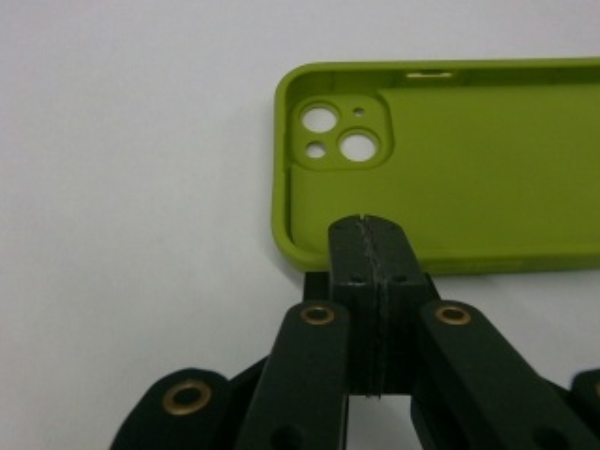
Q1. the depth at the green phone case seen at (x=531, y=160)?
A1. 12.3 centimeters

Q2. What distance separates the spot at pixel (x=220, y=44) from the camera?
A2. 17.0 centimeters

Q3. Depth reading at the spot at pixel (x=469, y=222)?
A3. 11.0 centimeters

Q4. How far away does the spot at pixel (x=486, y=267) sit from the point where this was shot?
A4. 9.9 centimeters

